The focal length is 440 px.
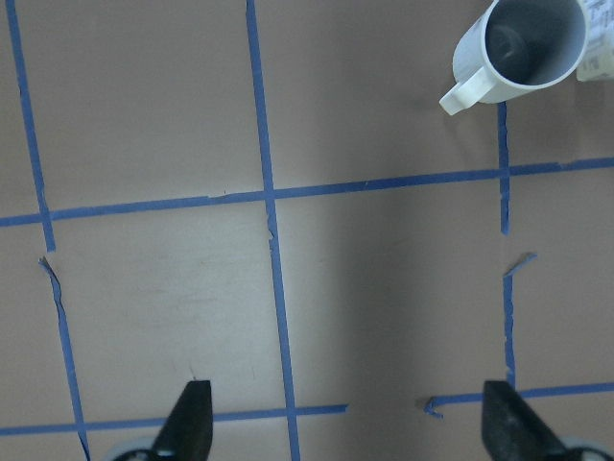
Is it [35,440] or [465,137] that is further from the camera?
[35,440]

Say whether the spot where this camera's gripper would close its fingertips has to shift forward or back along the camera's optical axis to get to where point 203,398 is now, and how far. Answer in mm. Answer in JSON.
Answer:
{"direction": "back", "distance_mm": 26}

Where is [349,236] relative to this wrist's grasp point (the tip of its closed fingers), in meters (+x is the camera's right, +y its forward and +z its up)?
(0.029, 0.302, 0.053)

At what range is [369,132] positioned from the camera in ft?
1.466

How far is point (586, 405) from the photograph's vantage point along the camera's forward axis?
480mm

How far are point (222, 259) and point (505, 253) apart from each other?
11.60 inches

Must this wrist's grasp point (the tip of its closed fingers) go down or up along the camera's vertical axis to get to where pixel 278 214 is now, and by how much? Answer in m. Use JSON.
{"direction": "up", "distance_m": 0.076}

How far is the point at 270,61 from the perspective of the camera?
17.33 inches

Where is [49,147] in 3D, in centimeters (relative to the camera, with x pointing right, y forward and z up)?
(-26.8, 45.8, 8.8)

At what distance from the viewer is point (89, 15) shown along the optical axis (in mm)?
438

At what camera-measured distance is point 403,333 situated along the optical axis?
475mm

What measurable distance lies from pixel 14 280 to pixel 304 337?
0.319 m

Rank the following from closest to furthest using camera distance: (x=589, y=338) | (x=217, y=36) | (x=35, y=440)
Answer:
1. (x=217, y=36)
2. (x=589, y=338)
3. (x=35, y=440)

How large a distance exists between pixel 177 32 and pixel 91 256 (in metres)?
0.248

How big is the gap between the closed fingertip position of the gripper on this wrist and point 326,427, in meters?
0.369

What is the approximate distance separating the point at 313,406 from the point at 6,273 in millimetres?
363

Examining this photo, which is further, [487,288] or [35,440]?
[35,440]

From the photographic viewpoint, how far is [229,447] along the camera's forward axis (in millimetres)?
500

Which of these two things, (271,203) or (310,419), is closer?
(271,203)

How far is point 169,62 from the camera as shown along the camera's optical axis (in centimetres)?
44.3

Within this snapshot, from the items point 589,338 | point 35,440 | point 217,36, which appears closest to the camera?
point 217,36

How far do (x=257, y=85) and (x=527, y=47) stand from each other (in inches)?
10.34

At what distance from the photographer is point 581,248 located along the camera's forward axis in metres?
0.457

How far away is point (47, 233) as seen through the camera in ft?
1.546

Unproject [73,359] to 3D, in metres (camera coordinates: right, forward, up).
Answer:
(-0.261, 0.491, -0.141)

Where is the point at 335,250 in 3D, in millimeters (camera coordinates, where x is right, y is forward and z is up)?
(27, 465, -19)

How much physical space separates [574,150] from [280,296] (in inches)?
13.08
